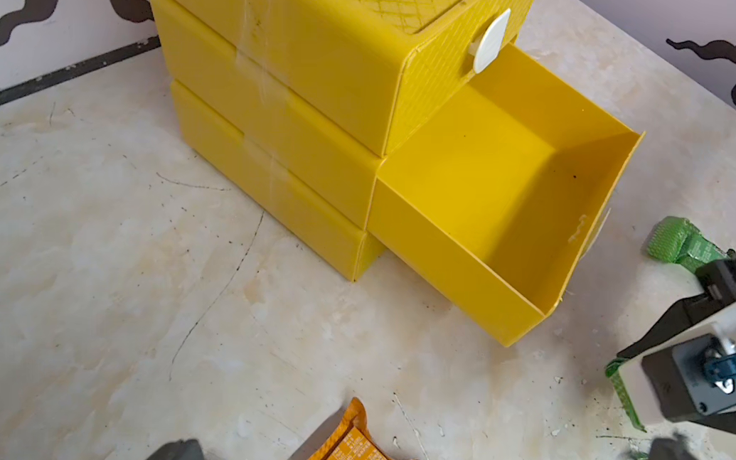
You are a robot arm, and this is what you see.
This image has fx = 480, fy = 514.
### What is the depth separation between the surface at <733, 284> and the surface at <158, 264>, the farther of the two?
11.8 centimetres

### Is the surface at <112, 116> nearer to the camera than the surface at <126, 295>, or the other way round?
The surface at <126, 295>

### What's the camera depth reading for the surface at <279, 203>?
38.8 centimetres

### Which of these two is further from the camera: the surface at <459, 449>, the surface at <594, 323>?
The surface at <594, 323>

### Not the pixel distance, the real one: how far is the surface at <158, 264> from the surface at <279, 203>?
10.0 centimetres

